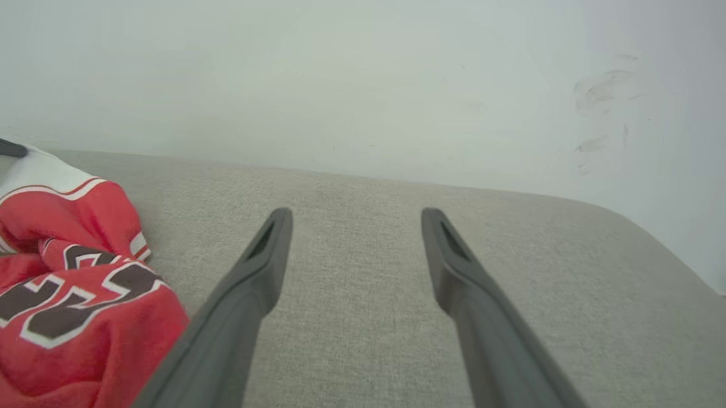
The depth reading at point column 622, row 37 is 48 centimeters.
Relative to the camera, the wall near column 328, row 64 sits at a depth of 51 centimeters.
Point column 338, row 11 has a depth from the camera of 47 centimeters.
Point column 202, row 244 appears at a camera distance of 26 centimeters.
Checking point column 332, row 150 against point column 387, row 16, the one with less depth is point column 387, row 16.
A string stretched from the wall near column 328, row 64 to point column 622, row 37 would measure 45 centimeters.
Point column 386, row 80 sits 52 centimeters from the camera.
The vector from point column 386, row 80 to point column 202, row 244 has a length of 39 centimeters.
